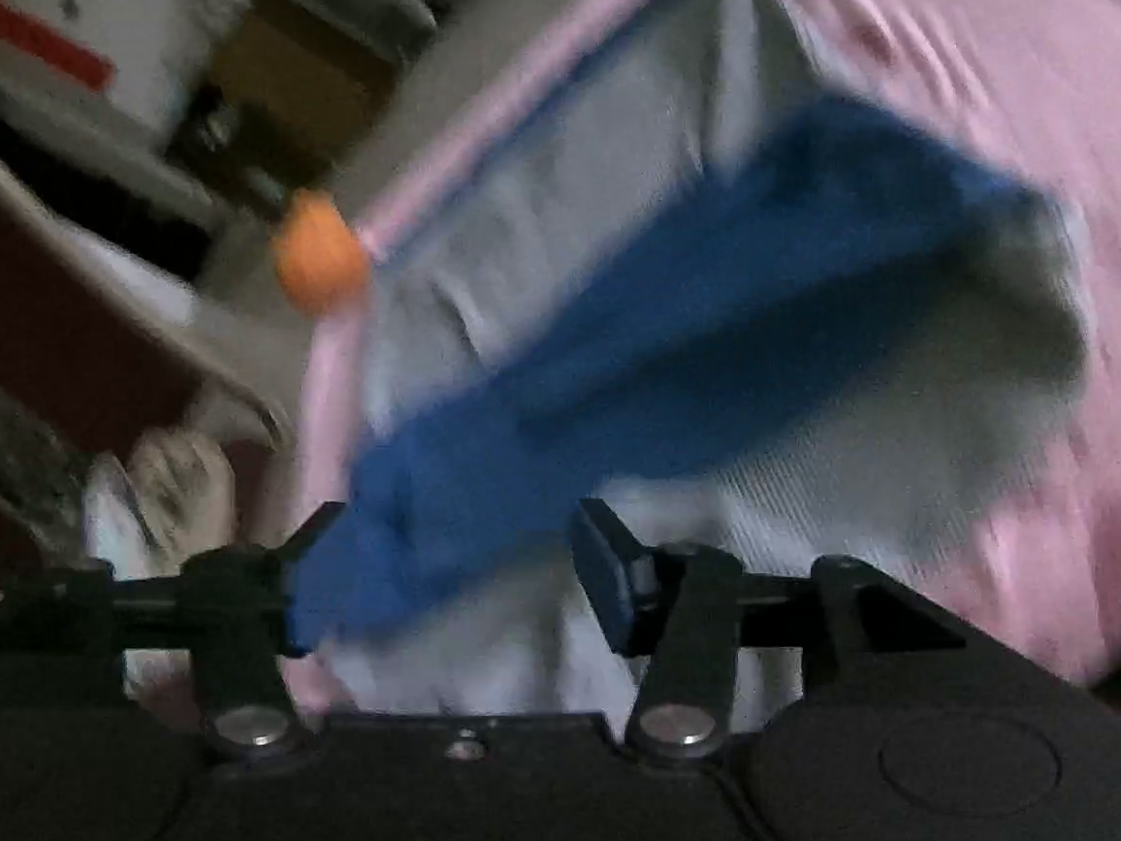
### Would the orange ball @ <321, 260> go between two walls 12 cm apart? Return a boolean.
True

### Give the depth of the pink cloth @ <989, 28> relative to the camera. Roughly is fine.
25 cm, roughly.

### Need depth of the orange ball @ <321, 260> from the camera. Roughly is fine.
Roughly 71 cm from the viewpoint.

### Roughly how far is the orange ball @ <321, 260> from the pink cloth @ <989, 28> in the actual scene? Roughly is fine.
Estimated: 61 cm.

